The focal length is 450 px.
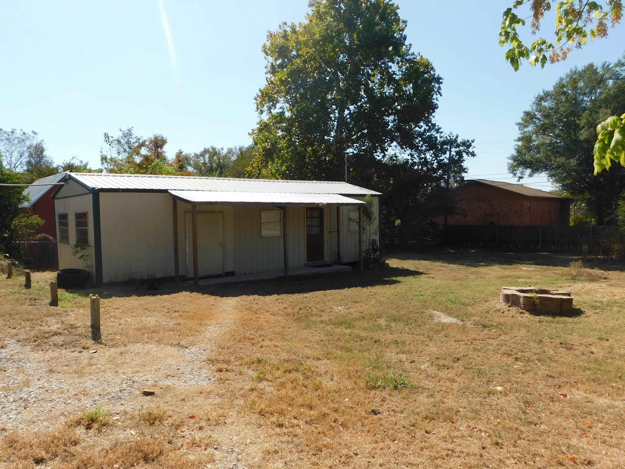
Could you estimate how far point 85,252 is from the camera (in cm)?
1210

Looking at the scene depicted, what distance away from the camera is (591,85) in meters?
27.9

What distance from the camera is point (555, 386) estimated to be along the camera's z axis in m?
5.15

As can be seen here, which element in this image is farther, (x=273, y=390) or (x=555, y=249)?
(x=555, y=249)

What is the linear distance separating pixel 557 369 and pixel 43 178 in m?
29.8

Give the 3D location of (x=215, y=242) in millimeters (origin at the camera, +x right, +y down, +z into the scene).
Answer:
(-2817, 235, 13188)

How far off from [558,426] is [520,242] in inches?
883

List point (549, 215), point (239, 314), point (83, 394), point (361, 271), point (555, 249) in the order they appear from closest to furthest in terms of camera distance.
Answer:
point (83, 394)
point (239, 314)
point (361, 271)
point (555, 249)
point (549, 215)

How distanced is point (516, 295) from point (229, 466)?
753cm

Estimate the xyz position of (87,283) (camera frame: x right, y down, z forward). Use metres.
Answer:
(-5.84, 1.26, 11.69)

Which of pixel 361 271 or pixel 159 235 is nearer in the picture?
pixel 159 235

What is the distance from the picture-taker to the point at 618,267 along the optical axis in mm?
17034

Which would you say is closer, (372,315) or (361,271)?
(372,315)

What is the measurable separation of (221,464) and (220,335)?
3.72 m

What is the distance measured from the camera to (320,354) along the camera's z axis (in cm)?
627

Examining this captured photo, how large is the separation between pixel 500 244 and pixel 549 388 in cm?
2189

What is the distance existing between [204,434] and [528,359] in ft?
14.5

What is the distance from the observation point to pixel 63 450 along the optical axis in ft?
11.3

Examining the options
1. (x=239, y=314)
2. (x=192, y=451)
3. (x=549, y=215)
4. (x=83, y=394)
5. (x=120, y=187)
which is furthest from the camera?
(x=549, y=215)

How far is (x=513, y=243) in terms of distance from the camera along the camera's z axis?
25.0 metres

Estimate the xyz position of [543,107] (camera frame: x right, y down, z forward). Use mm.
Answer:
(15102, -8252, 29988)

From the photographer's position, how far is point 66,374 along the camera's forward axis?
5.17m

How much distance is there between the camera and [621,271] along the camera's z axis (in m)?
15.8
